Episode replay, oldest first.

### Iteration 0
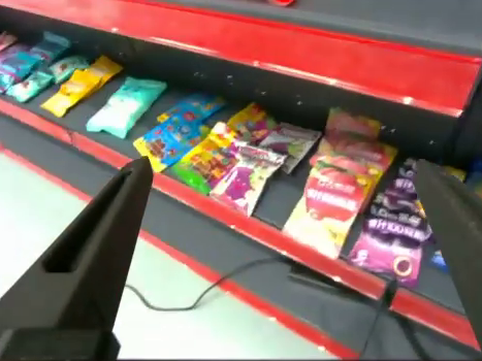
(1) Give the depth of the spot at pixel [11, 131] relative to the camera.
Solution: 1451 mm
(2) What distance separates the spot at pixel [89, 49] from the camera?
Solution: 1087 mm
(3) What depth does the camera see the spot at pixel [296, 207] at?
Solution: 622 mm

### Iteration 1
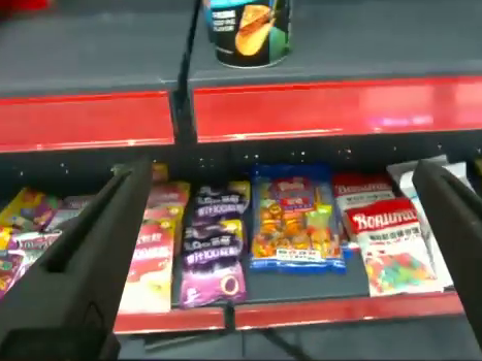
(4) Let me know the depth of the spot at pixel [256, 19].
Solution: 234 mm

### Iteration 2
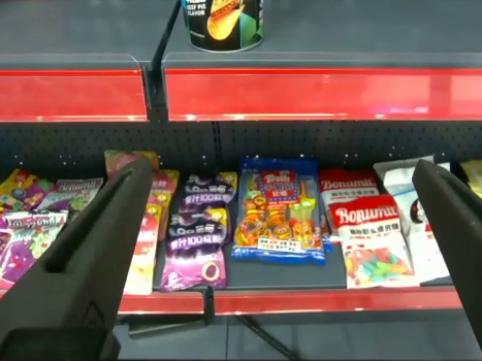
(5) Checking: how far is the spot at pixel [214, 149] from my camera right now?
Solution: 709 mm
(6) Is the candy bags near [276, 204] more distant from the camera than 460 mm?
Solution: yes
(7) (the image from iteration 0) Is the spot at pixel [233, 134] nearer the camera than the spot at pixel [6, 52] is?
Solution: yes
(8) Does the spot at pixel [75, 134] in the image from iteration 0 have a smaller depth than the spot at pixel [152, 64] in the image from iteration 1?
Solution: no
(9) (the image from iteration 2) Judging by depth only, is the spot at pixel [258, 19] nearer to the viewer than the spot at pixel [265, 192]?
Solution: yes
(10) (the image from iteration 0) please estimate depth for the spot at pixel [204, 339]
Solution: 1062 mm
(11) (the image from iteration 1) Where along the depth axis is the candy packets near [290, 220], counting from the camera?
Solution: 601 mm
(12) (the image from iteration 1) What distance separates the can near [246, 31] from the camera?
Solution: 240 mm
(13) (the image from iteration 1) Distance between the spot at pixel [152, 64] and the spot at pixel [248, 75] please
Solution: 80 mm
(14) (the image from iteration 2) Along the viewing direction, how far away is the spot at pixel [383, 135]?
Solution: 690 mm
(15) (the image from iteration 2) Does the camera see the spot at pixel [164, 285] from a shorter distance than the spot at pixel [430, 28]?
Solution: no
